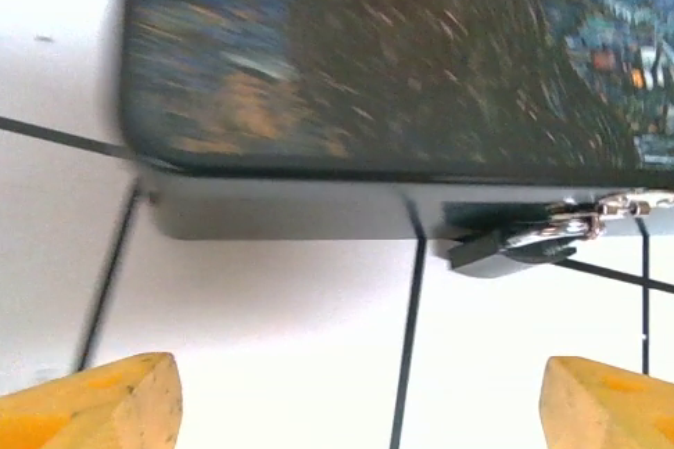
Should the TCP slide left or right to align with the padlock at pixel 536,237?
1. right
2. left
1.
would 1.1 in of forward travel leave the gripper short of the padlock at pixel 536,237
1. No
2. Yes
2.
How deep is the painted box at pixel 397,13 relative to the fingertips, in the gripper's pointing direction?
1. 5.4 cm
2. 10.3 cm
1.
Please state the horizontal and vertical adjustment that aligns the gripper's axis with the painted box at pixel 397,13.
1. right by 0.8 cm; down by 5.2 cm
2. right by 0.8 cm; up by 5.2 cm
2.
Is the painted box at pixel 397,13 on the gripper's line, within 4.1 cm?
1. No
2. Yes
1.
